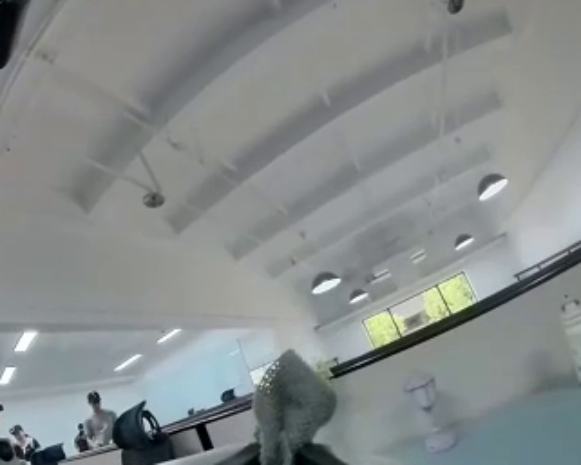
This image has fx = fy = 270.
**Determine whether the grey cloth at (x=294, y=395) is located at a distance greater than 0.051 metres from the camera.
1) Yes
2) No**
1) Yes

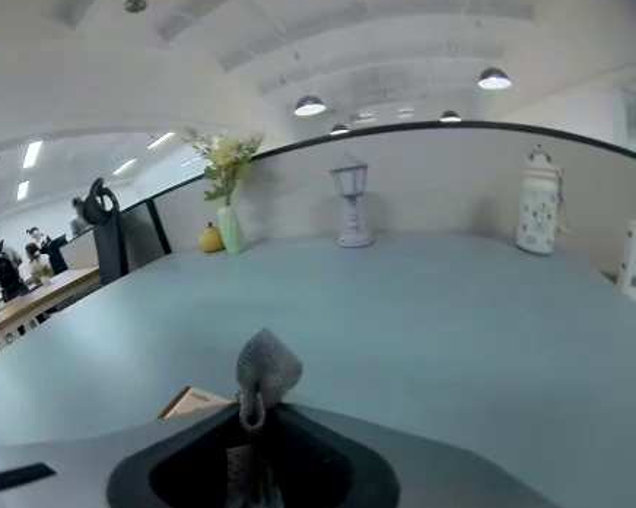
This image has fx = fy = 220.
**Determine whether the surface at (x=215, y=391) is located at a distance greater than 0.093 metres from the camera.
1) Yes
2) No**
1) Yes

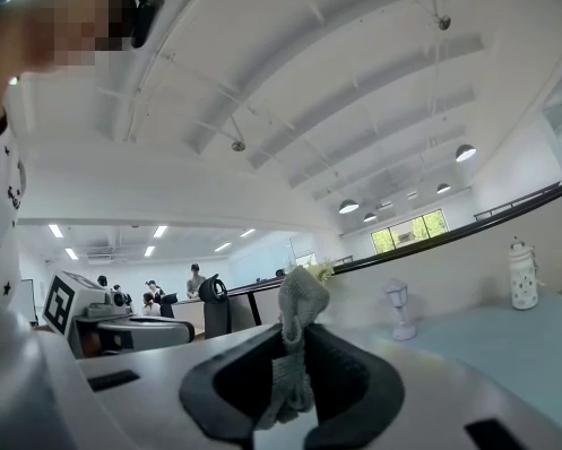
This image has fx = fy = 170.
**Determine whether the surface at (x=423, y=130) is located at a distance greater than 2.3 metres from the camera.
1) No
2) Yes**
2) Yes

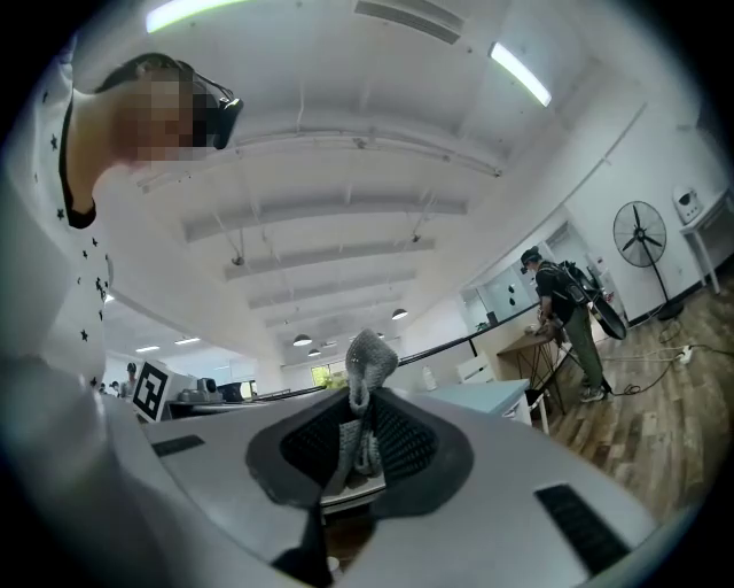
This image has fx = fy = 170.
**Determine whether the surface at (x=210, y=302) is located at a distance greater than 2 metres from the camera.
1) No
2) Yes**
2) Yes

